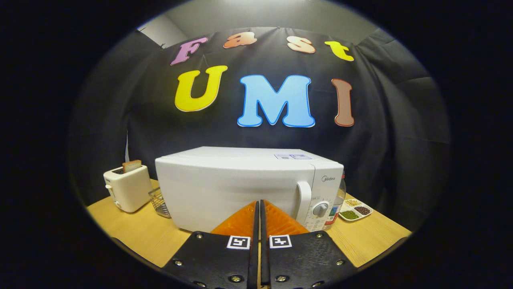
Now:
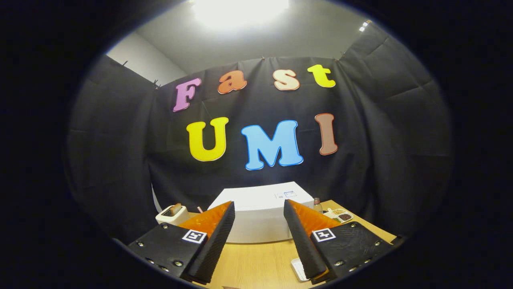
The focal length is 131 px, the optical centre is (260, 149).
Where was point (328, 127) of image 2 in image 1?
[345, 95]
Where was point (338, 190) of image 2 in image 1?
[350, 176]
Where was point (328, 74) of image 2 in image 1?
[346, 51]
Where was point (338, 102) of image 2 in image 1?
[356, 77]
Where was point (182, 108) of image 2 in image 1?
[180, 62]
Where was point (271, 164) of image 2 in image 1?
[272, 122]
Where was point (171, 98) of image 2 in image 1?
[172, 55]
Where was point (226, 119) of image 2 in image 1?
[224, 67]
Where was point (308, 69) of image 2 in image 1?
[326, 42]
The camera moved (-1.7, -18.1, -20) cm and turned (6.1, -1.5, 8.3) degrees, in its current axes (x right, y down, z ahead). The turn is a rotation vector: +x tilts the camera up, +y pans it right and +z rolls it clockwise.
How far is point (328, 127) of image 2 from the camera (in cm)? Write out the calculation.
Same point in image 1: (345, 95)
Lens distortion: too large to triangulate
Depth by eye: about 77.4 cm
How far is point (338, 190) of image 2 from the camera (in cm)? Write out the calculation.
Same point in image 1: (350, 176)
Lens distortion: too large to triangulate
Depth by eye: about 77.3 cm
